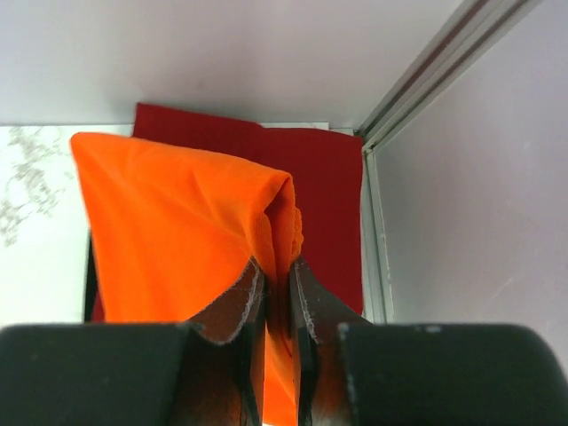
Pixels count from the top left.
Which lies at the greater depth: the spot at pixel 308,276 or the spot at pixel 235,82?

spot at pixel 235,82

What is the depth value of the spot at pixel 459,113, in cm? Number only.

30.6

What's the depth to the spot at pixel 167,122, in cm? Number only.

35.8

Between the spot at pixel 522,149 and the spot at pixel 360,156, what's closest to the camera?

spot at pixel 522,149

